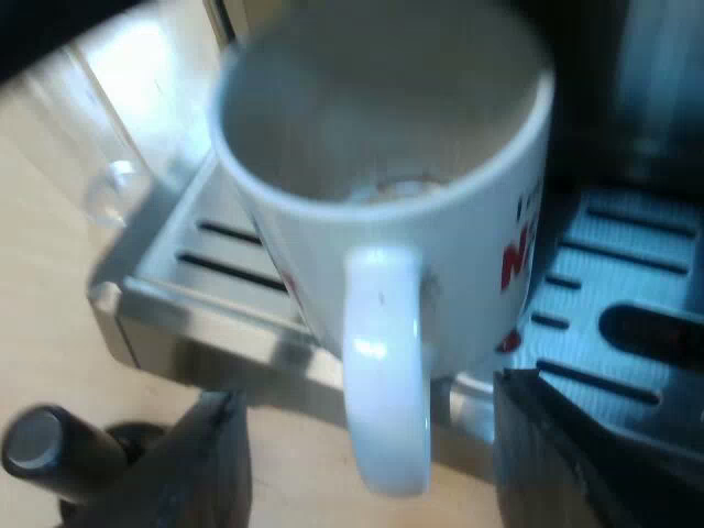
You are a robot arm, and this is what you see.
What's the depth to the spot at [531, 107]?
In camera coordinates, the spot at [531, 107] has a depth of 16.6 cm.
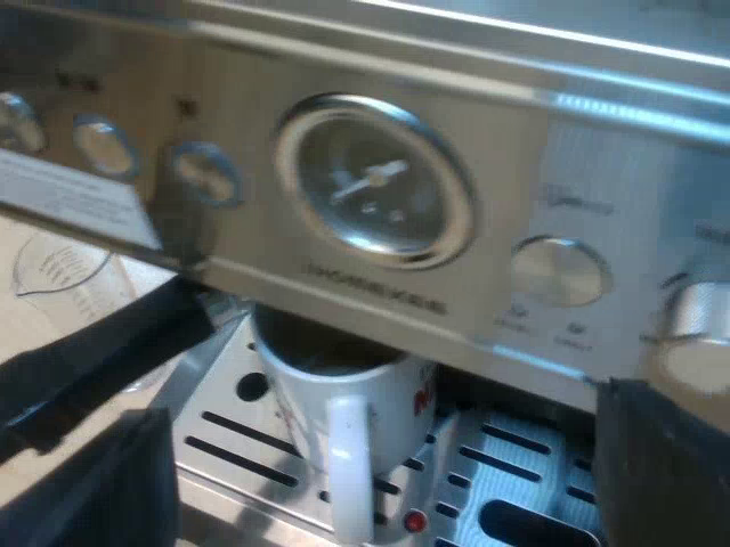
What's the depth to the spot at [173, 230]?
In camera coordinates, the spot at [173, 230] has a depth of 19.3 cm.
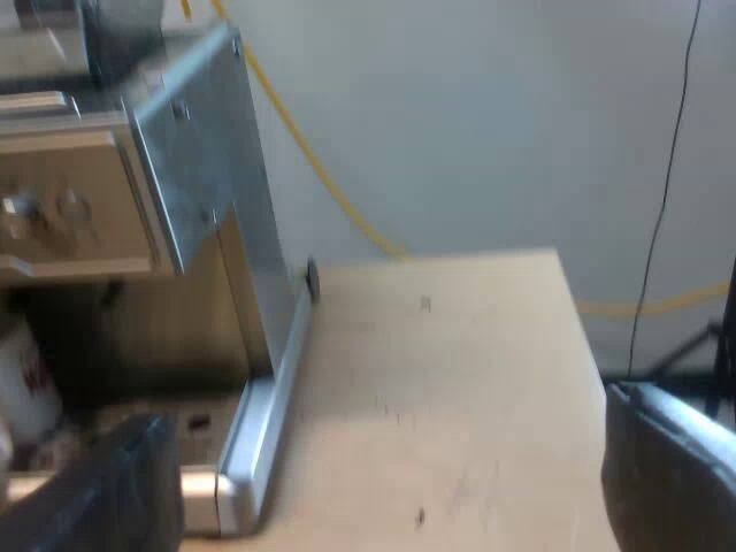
What's the depth to the spot at [572, 186]?
In camera coordinates, the spot at [572, 186] has a depth of 119.3 cm.
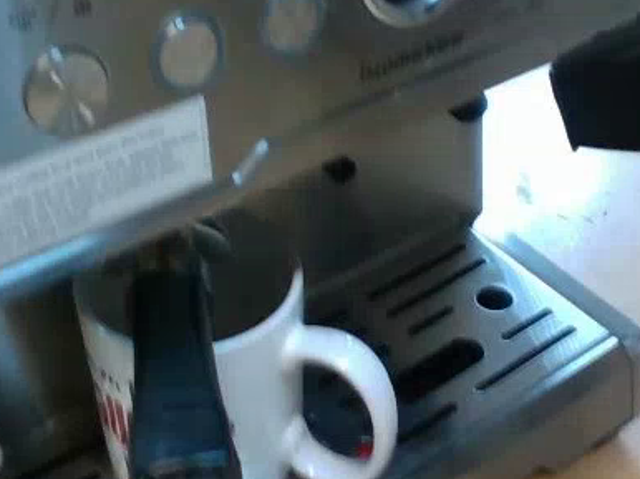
What's the depth to the spot at [57, 216]?
In camera coordinates, the spot at [57, 216] has a depth of 23.8 cm.
